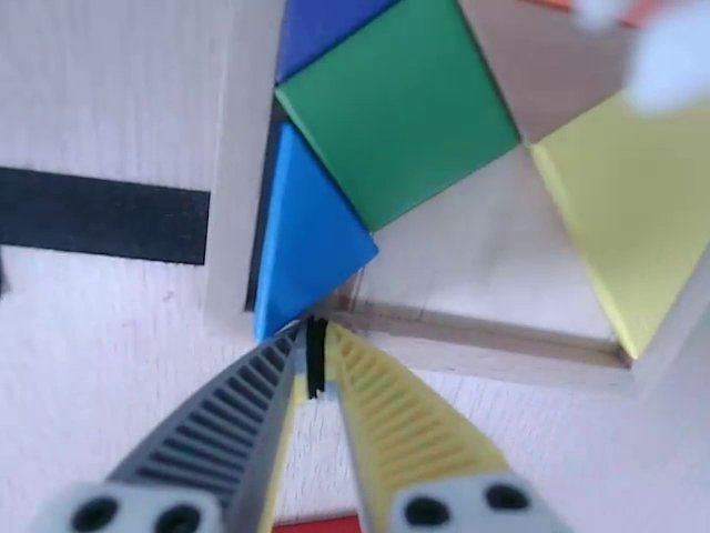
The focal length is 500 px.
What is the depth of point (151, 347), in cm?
12.6
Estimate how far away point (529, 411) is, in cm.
14.7
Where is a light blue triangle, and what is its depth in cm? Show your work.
Pixel: (305, 243)
Opposite edges: (262, 230), (374, 243)
Apparent span = sqrt((374 - 262)**2 + (243 - 230)**2) = 113 px
Actual span ~ 2.4 cm
Depth = focal length * actual span / apparent span = 500 * 2.4 / 113 = 10.6 cm
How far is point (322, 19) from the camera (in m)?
0.088
